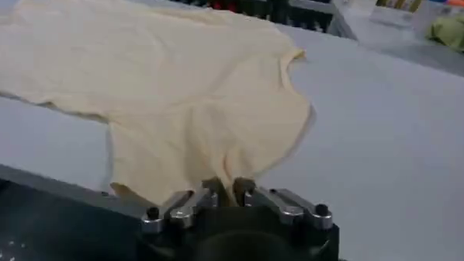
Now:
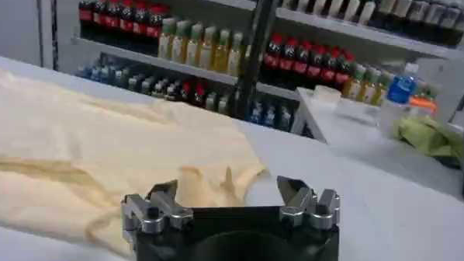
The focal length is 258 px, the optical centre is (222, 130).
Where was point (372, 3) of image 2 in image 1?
out of view
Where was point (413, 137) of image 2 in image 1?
[445, 34]
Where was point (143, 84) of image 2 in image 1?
hidden
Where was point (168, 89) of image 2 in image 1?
hidden
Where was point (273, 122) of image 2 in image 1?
hidden
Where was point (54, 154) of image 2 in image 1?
[148, 43]
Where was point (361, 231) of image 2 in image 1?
[379, 93]
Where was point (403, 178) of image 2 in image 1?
[425, 66]
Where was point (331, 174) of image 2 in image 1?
[360, 61]
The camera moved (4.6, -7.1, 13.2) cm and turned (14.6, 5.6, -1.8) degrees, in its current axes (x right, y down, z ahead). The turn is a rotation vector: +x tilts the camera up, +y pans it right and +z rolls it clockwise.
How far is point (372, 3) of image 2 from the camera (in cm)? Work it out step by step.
Match in image 1: out of view, so can't triangulate
Depth by eye ≈ 114.8 cm
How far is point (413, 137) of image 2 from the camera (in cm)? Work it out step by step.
Match in image 1: (445, 34)
Lens distortion: small
With the camera's turn undone = (445, 34) rotated by (-14.6, -5.6, 1.8) degrees = (396, 114)
Disparity in y = 114 - 137 = -23 px
Pixels from centre = 114 - 130 = -16 px
Depth = (focal length * move down - pixels from centre * move ahead) / disparity = (258 * (-7.1) - (-16) * 13.2) / (-23) = (-1831.8 - (-211.2)) / (-23) = -1620.6 / (-23) = 70.5 cm
